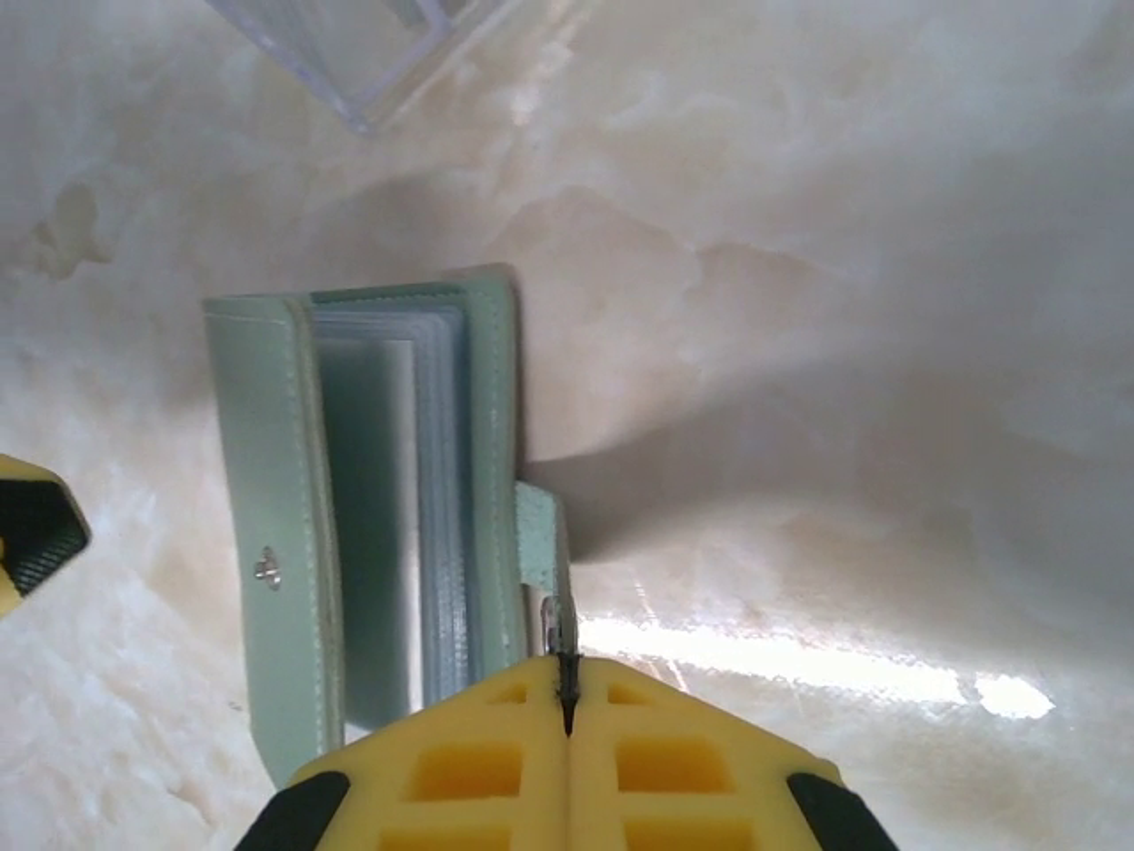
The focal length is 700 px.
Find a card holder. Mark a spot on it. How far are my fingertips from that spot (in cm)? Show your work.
Where the fingertips would meet: pixel (572, 696), depth ≈ 9.3 cm
Card holder: pixel (376, 500), depth ≈ 13.2 cm
Forward = object depth - fingertip depth = 13.2 - 9.3 = 3.9 cm
Right of the fingertips ≈ -3.7 cm
Down from the fingertips ≈ -2.3 cm
Straight-line distance = sqrt(forward^2 + right^2 + down^2) = sqrt(3.9^2 + (-3.7)^2 + (-2.3)^2) = 5.8 cm
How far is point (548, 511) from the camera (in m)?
0.140
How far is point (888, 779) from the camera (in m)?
0.120
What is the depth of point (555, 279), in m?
0.137
